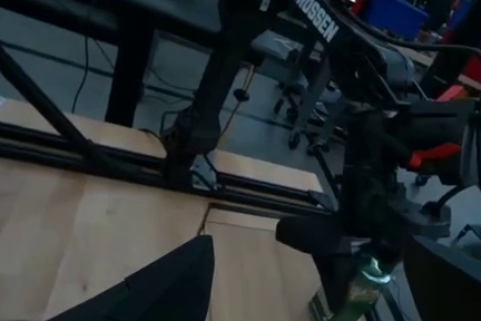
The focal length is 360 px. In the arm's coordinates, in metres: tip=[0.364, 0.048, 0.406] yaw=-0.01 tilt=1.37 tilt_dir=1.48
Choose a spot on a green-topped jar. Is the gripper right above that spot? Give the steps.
Green-topped jar: at (352, 298)
Going straight down, the gripper lands: below the picture
Offset right in the picture ≈ 0.155 m
Offset up in the picture ≈ 0.181 m
Picture right, in the arm's axes = (cos(yaw), sin(yaw)) = (cos(-0.01), sin(-0.01)) = (1.000, -0.010)
Picture up, in the arm's axes = (-sin(yaw), cos(yaw)) = (0.010, 1.000)
Move = offset right · picture right + offset up · picture up = 0.155 · (1.000, -0.010) + 0.181 · (0.010, 1.000) = (0.157, 0.179) m
New position = tip + move = (0.364, 0.048) + (0.157, 0.179) = (0.521, 0.227) m
Length of the move = √(0.157² + 0.179²) = 0.238 m
Lined up (within 0.02 m)? 0.238 ≥ 0.02, so no
